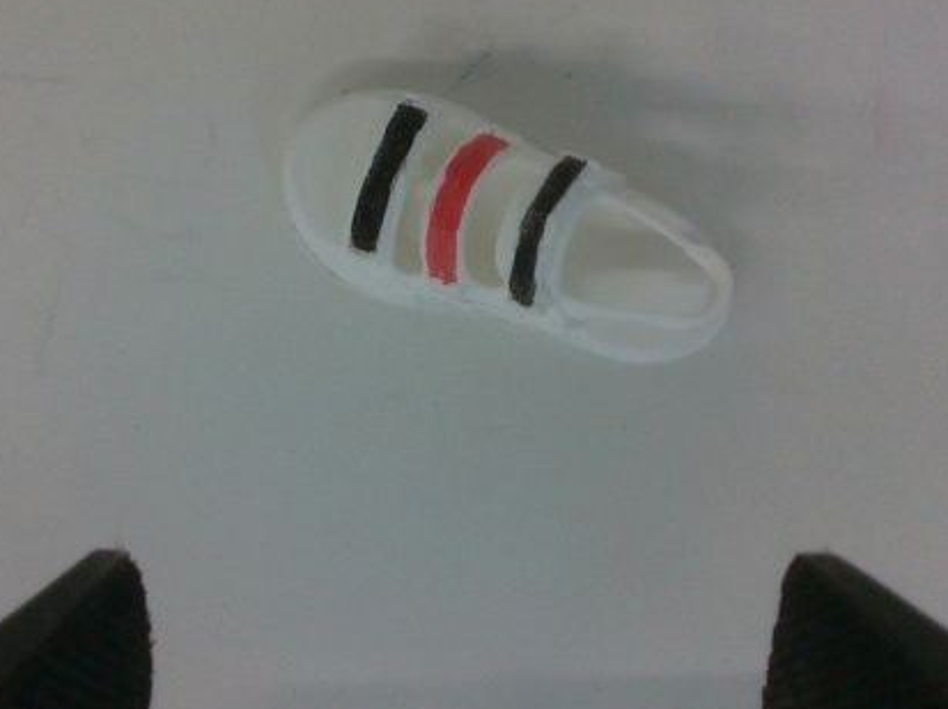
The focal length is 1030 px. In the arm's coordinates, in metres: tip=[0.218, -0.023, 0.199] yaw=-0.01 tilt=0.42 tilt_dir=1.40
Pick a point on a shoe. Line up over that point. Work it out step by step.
Shoe: pixel (499, 221)
Where the gripper would land: (382, 504)
Offset right in the image ≈ 0.026 m
Offset up in the image ≈ 0.073 m
Image right, in the arm's axes = (cos(yaw), sin(yaw)) = (cos(-0.01), sin(-0.01)) = (1.000, -0.010)
Image up, in the arm's axes = (-sin(yaw), cos(yaw)) = (0.010, 1.000)
Move = offset right * image right + offset up * image up = 0.026 * (1.000, -0.010) + 0.073 * (0.010, 1.000) = (0.027, 0.073) m
New position = tip + move = (0.218, -0.023) + (0.027, 0.073) = (0.245, 0.050) m
Length of the move = sqrt(0.027^2 + 0.073^2) = 0.078 m
Lined up already (within 0.02 m)? 0.078 >= 0.02, so no
